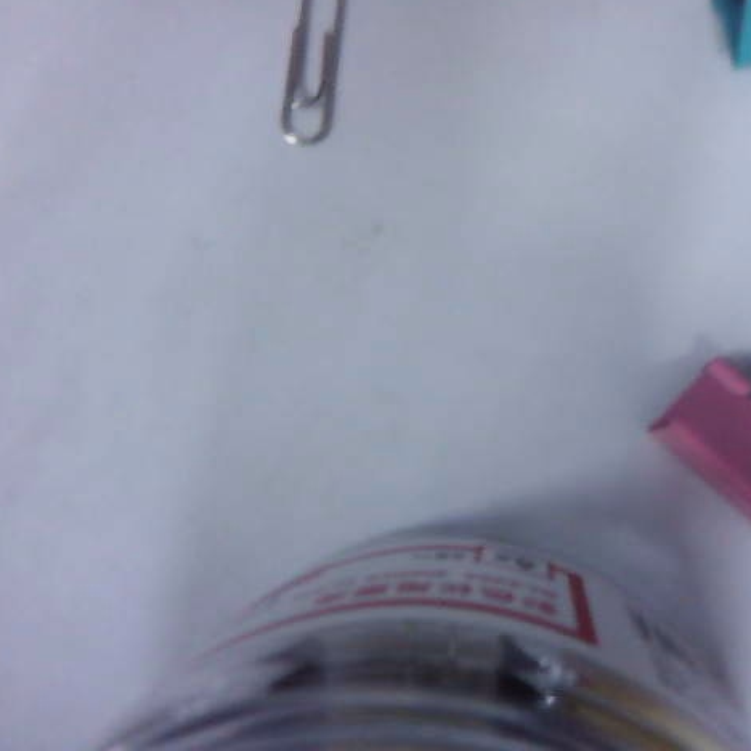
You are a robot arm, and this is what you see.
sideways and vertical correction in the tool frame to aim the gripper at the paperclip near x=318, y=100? Left 2.0 centimeters, then up 5.5 centimeters.
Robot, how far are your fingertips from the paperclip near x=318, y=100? Roughly 8.9 centimeters.
